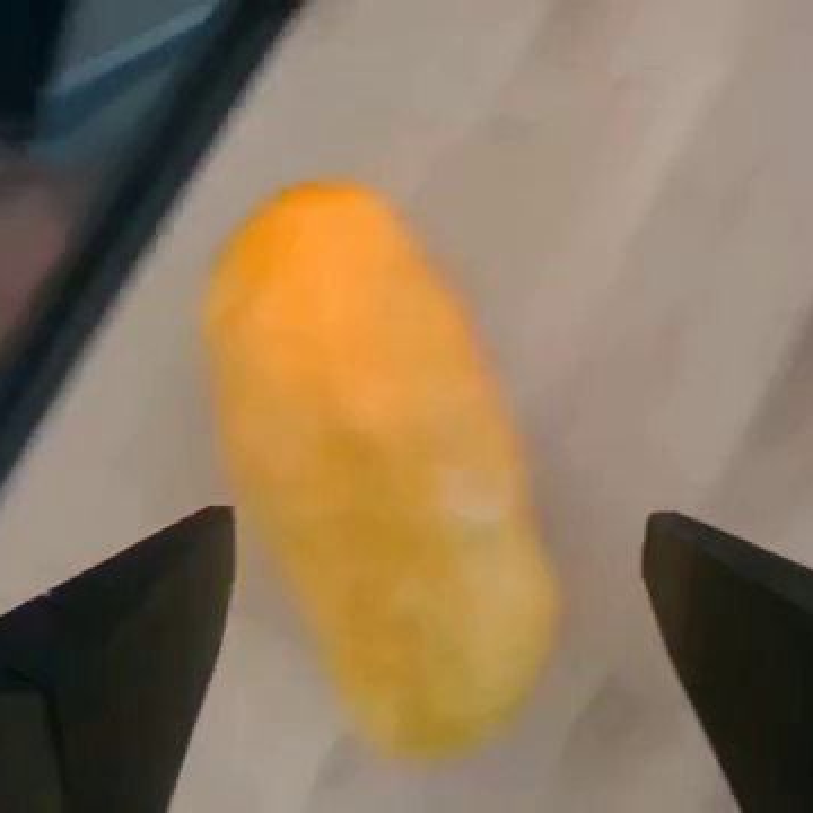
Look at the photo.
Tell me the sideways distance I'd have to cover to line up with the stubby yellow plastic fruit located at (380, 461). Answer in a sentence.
The side offset from the fingertips to the stubby yellow plastic fruit located at (380, 461) works out to 1 cm left.

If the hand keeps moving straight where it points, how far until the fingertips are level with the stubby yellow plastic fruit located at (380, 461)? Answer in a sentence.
In the gripper's forward direction, the gap from the tips to the stubby yellow plastic fruit located at (380, 461) measures 3 cm.

